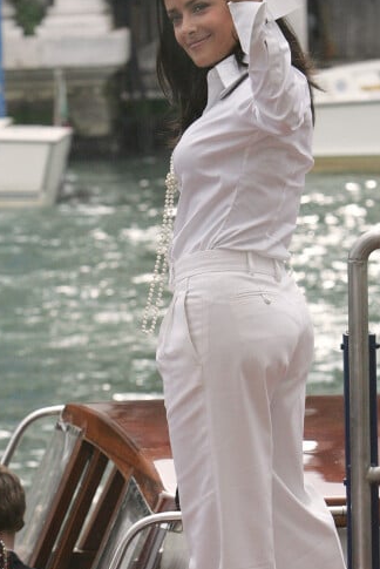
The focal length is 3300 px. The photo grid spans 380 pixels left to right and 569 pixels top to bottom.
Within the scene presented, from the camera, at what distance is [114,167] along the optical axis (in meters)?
42.4

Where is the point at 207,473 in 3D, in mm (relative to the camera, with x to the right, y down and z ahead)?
(28, 311, 5427)

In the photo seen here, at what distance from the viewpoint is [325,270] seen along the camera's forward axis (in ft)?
102

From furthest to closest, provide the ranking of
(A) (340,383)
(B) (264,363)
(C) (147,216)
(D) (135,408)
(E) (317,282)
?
(C) (147,216), (E) (317,282), (A) (340,383), (D) (135,408), (B) (264,363)

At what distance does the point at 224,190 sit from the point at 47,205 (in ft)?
106

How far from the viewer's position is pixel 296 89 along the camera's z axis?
5.31 meters

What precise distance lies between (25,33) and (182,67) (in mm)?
37795

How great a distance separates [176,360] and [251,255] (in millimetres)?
214

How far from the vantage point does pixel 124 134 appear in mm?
44998

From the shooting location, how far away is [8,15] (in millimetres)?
43908

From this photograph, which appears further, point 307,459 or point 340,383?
point 340,383

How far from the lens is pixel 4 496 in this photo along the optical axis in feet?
26.4

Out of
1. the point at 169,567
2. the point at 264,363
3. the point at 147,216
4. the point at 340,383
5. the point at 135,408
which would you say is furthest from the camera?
the point at 147,216

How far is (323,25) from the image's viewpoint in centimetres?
4861

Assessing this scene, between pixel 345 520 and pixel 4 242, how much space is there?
2869 centimetres

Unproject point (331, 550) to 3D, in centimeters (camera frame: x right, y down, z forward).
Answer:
(24, 45, 559)

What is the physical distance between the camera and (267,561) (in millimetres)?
5411

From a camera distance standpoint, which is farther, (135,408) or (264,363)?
(135,408)

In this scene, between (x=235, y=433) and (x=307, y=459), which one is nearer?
(x=235, y=433)

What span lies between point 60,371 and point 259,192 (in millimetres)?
20380

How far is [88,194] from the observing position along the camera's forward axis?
39093mm

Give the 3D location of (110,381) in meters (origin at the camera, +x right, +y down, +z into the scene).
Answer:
(-0.60, 0.73, 24.87)

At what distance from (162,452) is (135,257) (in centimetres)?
2524
